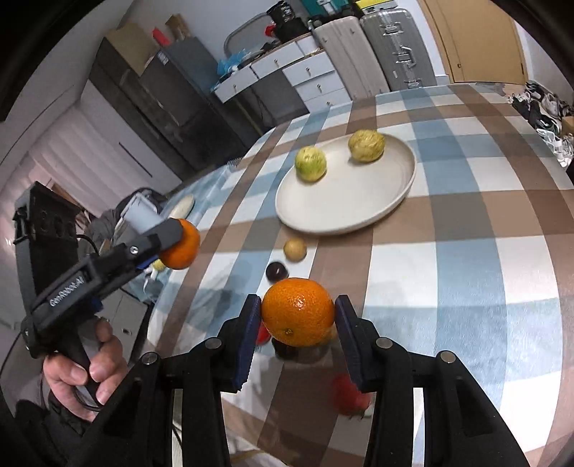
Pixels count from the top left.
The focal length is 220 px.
Moving straight from the camera at a steady speed, which of the small tan fruit at x=296, y=248 or the red fruit at x=349, y=401 would be reached later? Format: JSON

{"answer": "the small tan fruit"}

If the small tan fruit at x=296, y=248 and the red fruit at x=349, y=401 swapped places, would the small tan fruit at x=296, y=248 end up closer to the camera than it is now? Format: JSON

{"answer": "yes"}

Treating the image as a 2D array with row 0 at the bottom, is the small tan fruit at x=296, y=248 in a lower-numbered row than the red fruit at x=349, y=401? Format: JSON

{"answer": "no"}

If y grows downward from the top of the photo, does the red fruit at x=349, y=401 have a bigger y than the small tan fruit at x=296, y=248? Format: JSON

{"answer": "yes"}

